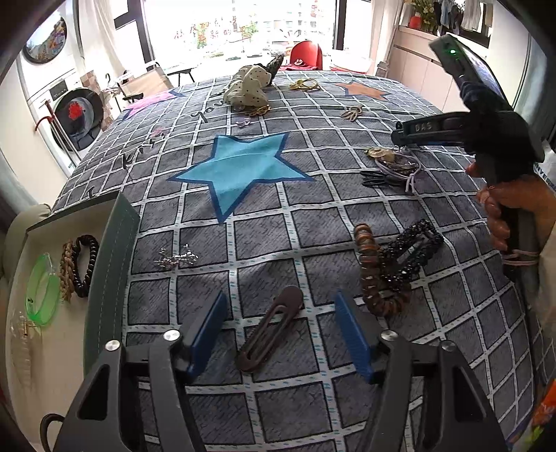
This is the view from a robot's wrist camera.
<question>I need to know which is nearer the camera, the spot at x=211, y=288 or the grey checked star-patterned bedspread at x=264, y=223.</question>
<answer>the spot at x=211, y=288</answer>
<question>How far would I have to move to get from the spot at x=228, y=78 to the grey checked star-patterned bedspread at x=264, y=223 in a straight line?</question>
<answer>around 0.458 meters</answer>
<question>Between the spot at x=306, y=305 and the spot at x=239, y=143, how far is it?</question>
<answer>around 0.183 meters</answer>
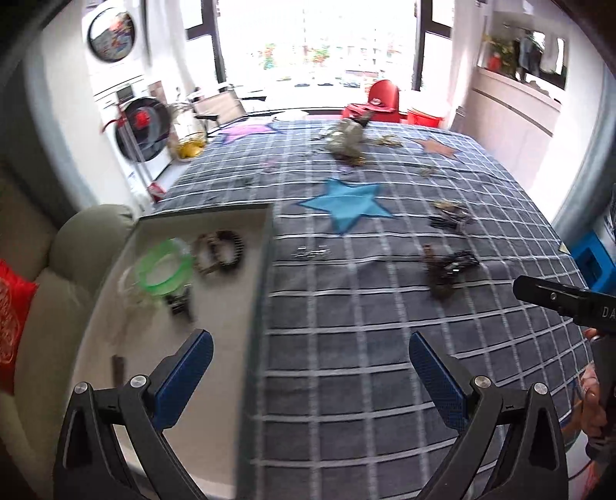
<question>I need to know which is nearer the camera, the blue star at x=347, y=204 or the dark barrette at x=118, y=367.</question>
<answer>the dark barrette</answer>
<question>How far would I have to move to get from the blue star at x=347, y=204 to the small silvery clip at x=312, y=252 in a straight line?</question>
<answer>around 0.099 meters</answer>
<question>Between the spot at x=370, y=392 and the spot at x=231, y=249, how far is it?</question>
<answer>around 0.209 meters</answer>
